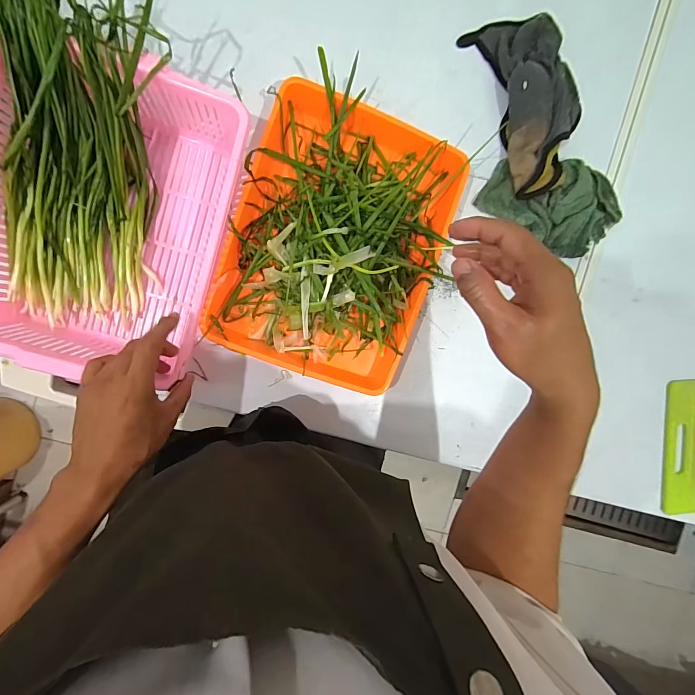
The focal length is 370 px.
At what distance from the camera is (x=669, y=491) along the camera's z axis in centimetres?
58.0

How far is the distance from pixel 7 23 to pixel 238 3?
0.240 m

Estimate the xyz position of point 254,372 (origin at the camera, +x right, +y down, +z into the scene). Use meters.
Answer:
(-0.122, 0.034, 0.484)

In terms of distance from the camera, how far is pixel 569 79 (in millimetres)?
501

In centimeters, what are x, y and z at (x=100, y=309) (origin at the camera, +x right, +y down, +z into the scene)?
(-29.8, -4.5, 44.3)

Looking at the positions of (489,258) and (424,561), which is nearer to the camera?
(424,561)

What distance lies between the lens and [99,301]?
1.448 feet

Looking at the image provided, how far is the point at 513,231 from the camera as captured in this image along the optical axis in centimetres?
26.4

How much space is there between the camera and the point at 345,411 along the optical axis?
502 mm

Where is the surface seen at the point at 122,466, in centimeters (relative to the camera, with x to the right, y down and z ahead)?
(-19.7, 10.4, 32.0)

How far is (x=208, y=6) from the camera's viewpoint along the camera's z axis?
1.456 ft

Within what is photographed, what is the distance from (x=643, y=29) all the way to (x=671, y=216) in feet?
1.280

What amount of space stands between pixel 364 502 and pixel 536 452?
0.142 meters

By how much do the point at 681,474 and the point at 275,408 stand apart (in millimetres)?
620

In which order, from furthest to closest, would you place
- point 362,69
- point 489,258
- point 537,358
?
point 362,69
point 489,258
point 537,358

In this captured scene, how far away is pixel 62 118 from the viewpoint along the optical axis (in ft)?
1.247

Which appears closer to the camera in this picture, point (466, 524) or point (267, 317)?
point (466, 524)

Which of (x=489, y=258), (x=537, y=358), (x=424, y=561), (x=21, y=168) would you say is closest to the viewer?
(x=424, y=561)

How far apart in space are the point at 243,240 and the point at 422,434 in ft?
1.131

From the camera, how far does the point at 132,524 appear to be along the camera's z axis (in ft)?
0.745

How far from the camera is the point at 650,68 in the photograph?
1.747ft

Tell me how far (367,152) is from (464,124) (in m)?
0.141

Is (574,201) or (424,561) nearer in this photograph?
(424,561)
